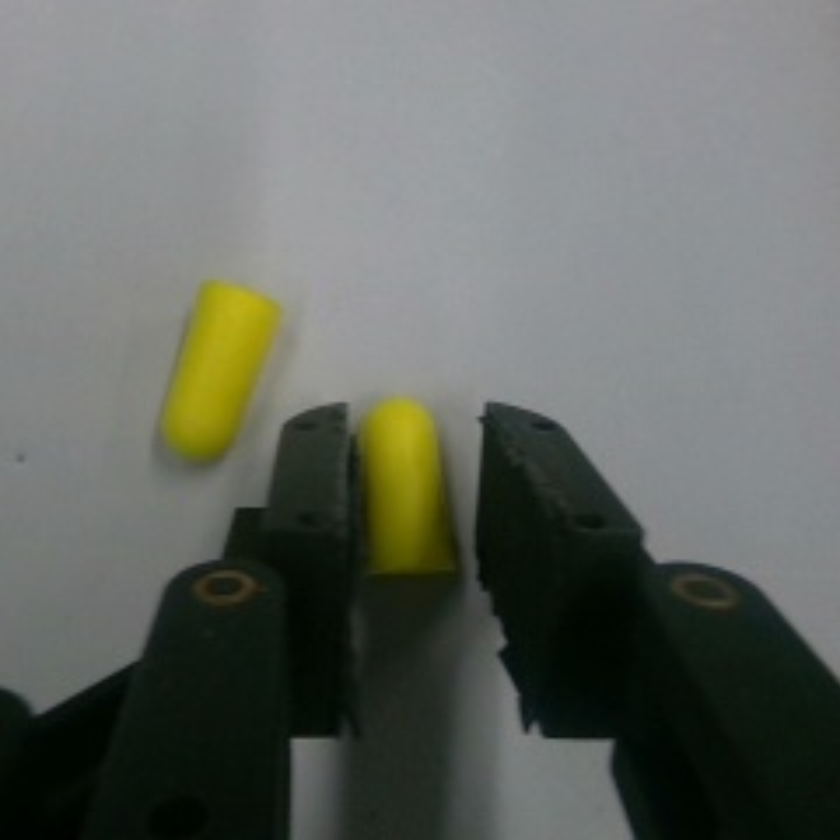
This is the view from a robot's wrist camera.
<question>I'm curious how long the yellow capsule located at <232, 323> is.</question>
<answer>Approximately 2.5 centimetres.</answer>
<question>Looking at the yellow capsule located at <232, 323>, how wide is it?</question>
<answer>The yellow capsule located at <232, 323>: about 1.1 centimetres.</answer>
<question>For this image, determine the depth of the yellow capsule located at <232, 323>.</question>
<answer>Close to 10.8 centimetres.</answer>
